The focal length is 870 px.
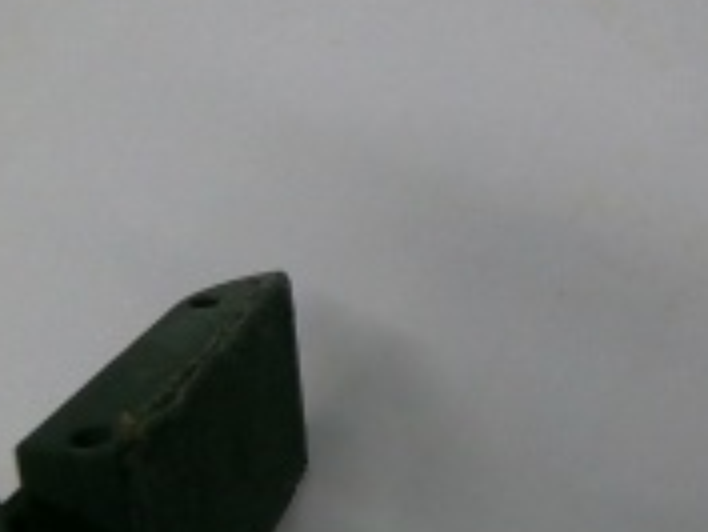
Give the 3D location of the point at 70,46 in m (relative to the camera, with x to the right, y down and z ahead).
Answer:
(-0.047, -0.037, 0.163)

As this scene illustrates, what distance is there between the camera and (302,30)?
0.509 feet

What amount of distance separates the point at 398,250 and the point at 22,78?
74 mm

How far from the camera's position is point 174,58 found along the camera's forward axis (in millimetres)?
158

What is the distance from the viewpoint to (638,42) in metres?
0.140

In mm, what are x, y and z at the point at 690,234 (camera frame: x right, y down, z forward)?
(50, -5, 123)

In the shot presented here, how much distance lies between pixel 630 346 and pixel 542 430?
0.017 meters

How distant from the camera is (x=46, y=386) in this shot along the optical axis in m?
0.134

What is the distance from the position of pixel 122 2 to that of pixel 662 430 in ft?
0.389

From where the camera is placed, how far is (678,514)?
0.106 m

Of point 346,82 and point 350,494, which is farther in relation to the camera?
point 346,82

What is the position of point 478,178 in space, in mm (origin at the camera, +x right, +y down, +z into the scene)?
(19, -14, 135)

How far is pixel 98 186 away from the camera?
148 millimetres

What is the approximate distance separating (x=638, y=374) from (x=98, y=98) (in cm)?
9.9

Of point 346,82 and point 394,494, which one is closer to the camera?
point 394,494

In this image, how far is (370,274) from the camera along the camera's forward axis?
13.1cm

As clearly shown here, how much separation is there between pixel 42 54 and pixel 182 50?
24 millimetres

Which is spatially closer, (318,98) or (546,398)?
(546,398)

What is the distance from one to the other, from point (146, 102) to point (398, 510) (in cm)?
8.1

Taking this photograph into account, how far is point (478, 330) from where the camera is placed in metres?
0.123

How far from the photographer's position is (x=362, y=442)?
12.0 centimetres
